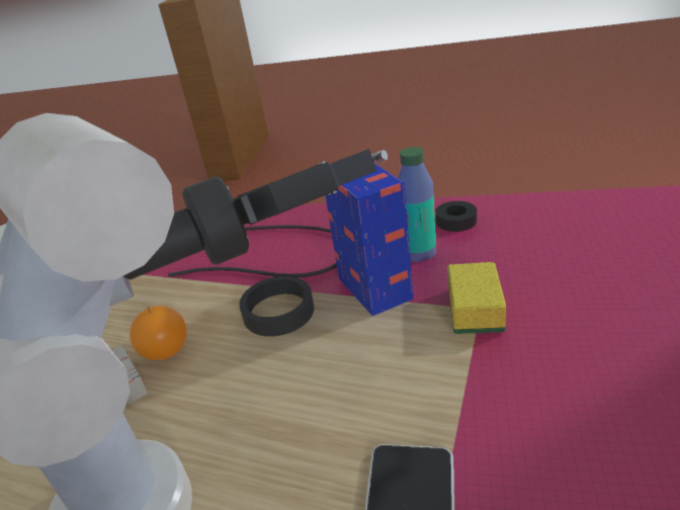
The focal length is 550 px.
From where the picture was taken, the sponge at pixel x=476, y=299 is about 617 millimeters away.
The camera sees the bottle at pixel x=418, y=204 at a depth of 714 millimeters.
Between the spot at pixel x=148, y=368 and the spot at pixel x=64, y=253, the one closer to the camera is the spot at pixel x=64, y=253.
